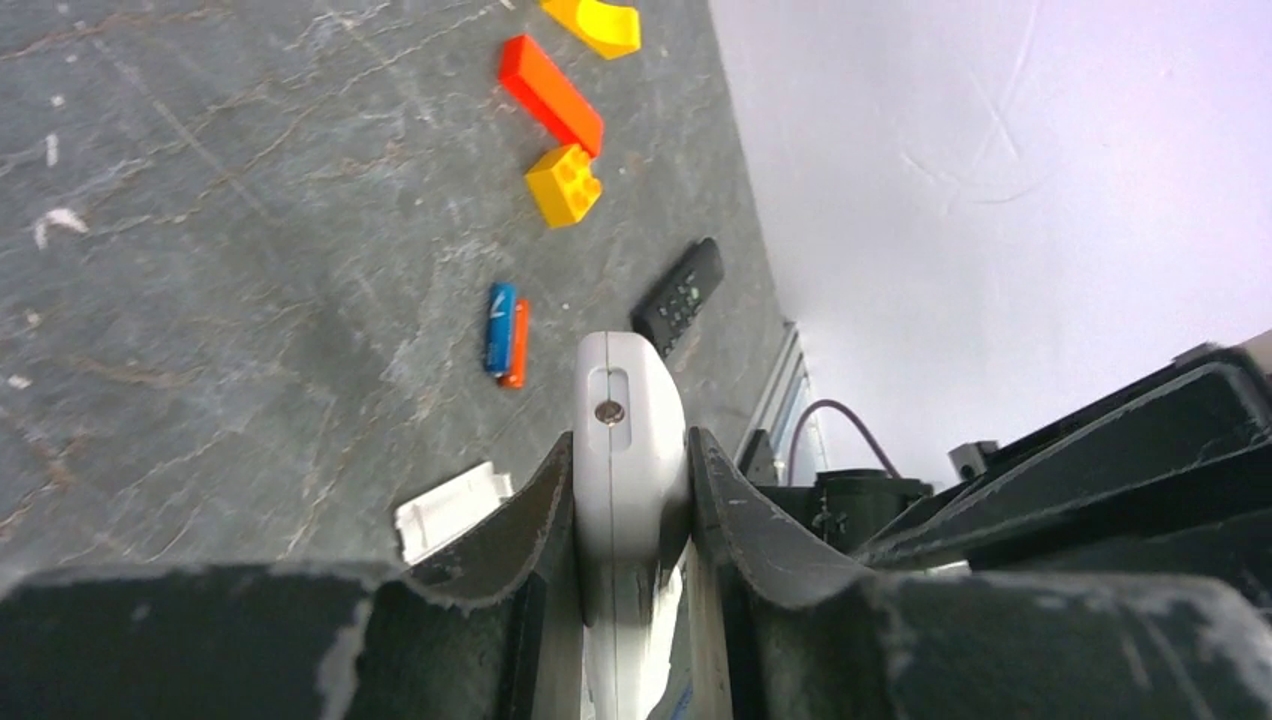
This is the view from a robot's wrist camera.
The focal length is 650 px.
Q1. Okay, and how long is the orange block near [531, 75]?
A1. 7.5 centimeters

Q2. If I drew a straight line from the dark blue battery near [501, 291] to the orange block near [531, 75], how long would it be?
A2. 11.5 centimeters

